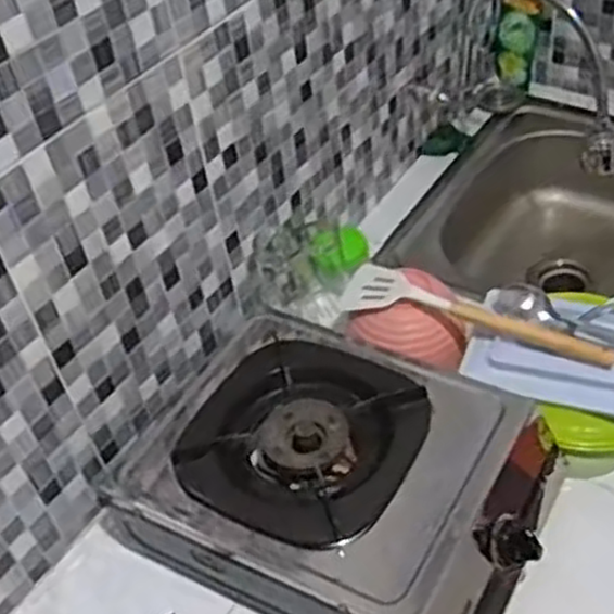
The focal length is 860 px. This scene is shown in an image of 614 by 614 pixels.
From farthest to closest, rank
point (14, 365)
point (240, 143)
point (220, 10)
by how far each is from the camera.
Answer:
point (240, 143) > point (220, 10) > point (14, 365)

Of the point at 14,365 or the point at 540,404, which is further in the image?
the point at 540,404

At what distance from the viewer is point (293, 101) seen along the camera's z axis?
0.99m

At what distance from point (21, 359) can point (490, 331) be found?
47.4 cm

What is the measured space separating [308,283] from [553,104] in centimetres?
57.6

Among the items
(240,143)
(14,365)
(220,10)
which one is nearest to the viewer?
(14,365)

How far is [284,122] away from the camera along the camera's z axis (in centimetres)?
98.6

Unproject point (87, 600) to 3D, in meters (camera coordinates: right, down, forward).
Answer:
(-0.214, 0.289, 0.851)

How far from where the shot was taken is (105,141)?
770 mm

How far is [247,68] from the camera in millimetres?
898

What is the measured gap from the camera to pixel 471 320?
0.93 metres

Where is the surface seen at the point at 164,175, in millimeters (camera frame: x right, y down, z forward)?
(-136, -126, 849)

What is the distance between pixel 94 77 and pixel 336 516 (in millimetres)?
430

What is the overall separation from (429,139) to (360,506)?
70.8 cm

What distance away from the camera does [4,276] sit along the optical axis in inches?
28.34

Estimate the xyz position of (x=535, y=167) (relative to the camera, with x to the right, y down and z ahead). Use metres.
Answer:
(0.380, -0.231, 1.403)

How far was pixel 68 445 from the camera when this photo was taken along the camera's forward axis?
0.85 m

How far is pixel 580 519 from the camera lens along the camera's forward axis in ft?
2.69

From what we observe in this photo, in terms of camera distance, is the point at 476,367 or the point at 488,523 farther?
the point at 476,367

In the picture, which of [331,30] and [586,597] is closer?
[586,597]

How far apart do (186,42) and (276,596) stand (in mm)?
509

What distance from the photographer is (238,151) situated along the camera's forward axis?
934 millimetres

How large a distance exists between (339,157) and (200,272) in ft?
0.89
